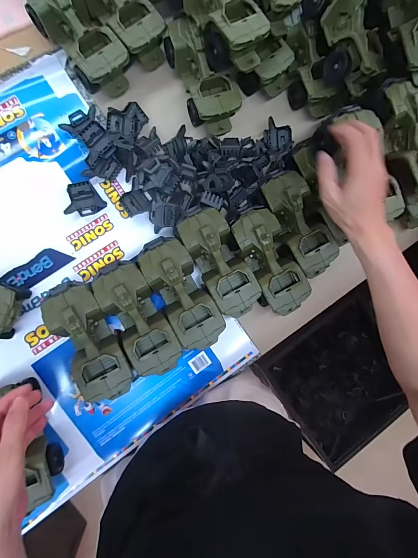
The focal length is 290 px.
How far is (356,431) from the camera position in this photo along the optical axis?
1036 millimetres

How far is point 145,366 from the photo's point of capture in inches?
17.71

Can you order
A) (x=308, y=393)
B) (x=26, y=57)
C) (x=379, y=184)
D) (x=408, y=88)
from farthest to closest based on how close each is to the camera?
(x=308, y=393) → (x=26, y=57) → (x=408, y=88) → (x=379, y=184)

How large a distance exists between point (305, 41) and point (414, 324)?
1.646ft

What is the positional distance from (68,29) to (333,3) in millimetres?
419

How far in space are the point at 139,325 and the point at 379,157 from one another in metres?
0.389

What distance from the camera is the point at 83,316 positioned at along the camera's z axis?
440 millimetres

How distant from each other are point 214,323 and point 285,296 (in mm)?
126

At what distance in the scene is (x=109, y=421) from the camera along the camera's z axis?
506mm

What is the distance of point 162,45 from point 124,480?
69.6 cm

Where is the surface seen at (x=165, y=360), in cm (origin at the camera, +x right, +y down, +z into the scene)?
(-6.8, 12.7, 45.7)

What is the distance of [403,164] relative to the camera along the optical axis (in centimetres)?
46.4

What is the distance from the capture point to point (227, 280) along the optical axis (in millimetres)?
501

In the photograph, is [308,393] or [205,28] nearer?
[205,28]

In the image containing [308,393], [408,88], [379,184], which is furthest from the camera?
[308,393]

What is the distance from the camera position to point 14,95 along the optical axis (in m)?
0.496

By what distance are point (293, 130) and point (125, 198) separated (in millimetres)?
336

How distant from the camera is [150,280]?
46.0cm

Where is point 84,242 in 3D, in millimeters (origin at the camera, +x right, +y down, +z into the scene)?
(-215, -62, 509)

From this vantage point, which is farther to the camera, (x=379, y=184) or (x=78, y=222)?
(x=78, y=222)

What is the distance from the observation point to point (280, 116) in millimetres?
559

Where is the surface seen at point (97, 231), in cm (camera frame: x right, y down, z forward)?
(-19.4, -8.2, 51.3)
